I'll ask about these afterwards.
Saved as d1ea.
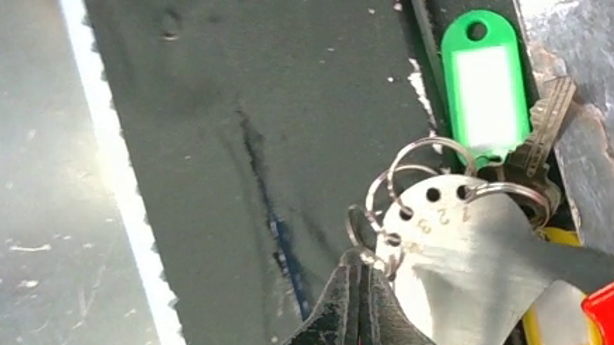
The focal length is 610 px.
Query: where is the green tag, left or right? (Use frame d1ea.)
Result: right
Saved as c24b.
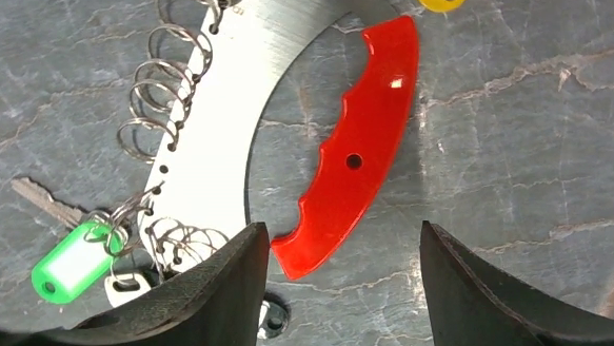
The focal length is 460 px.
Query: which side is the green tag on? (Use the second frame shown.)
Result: left
